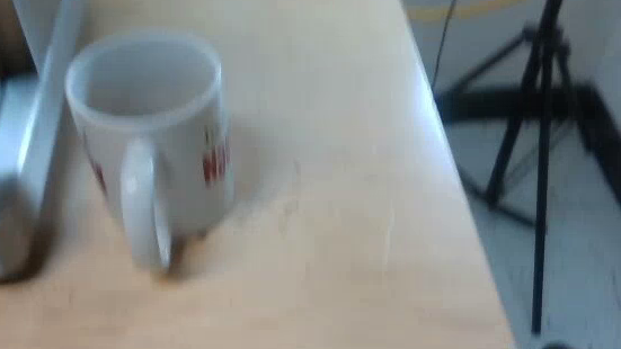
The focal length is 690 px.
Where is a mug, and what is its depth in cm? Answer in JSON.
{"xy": [143, 90], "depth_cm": 42.0}
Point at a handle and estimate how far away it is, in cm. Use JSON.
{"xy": [143, 202], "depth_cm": 33.9}
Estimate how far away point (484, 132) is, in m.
1.69
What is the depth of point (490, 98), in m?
1.66
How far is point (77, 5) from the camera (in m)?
0.54
